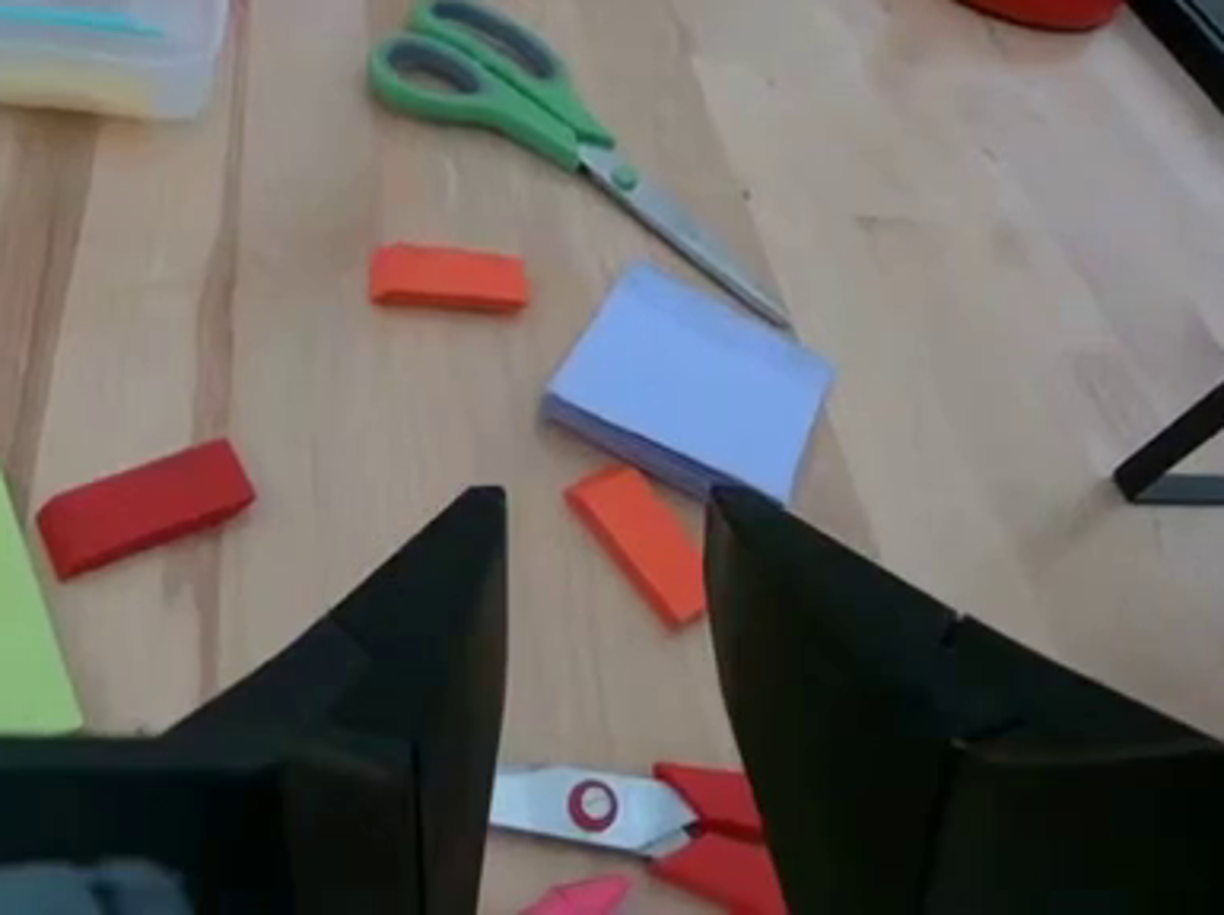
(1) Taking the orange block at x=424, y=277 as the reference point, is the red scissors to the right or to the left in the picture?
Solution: right
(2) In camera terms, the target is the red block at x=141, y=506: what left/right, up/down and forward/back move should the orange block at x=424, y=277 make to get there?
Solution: 0.065 meters to the left / 0.061 meters down / 0.070 meters back
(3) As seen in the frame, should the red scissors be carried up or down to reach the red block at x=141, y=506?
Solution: up
